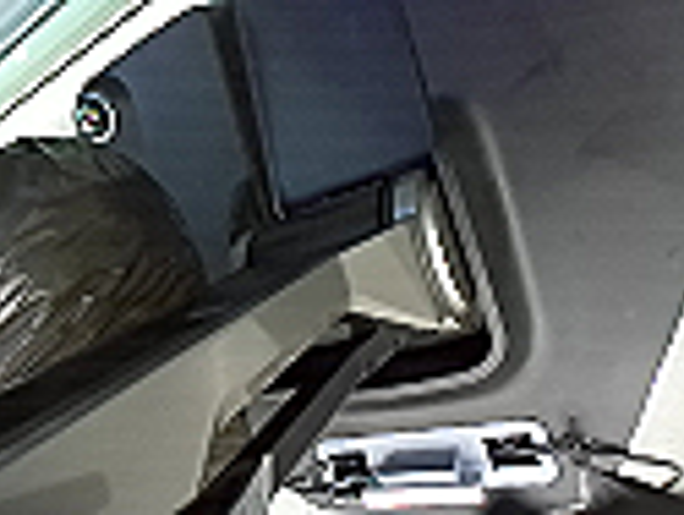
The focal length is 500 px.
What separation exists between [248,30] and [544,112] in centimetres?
30.2

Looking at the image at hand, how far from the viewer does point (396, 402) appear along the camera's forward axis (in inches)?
17.96

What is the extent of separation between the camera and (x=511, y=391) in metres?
0.41

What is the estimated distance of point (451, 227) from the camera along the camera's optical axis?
0.38 metres

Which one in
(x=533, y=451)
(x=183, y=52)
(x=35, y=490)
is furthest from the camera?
(x=183, y=52)

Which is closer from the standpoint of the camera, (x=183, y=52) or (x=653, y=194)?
(x=653, y=194)

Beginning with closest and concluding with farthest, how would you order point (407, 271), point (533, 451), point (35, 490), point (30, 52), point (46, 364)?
point (35, 490)
point (46, 364)
point (407, 271)
point (533, 451)
point (30, 52)

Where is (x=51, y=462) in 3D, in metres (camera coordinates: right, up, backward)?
(-0.076, -0.054, -0.133)

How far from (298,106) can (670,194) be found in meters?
0.33

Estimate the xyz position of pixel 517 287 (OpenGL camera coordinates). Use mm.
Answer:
(141, -24, -392)

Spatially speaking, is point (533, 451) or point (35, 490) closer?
point (35, 490)

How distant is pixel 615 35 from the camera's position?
351 mm

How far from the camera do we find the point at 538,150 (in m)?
0.38

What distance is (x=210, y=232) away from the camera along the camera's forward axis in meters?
0.55

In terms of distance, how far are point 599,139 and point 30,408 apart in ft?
1.25

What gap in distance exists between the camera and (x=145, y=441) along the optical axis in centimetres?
15.7

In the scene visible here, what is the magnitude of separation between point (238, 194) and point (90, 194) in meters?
0.23

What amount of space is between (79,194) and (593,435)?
41.2 cm

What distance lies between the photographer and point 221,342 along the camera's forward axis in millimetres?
191

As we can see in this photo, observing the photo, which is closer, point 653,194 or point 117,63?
point 653,194

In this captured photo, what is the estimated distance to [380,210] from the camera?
362 millimetres

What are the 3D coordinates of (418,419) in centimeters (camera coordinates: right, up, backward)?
(7.0, -14.8, -45.0)

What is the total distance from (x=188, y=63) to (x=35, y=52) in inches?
20.35
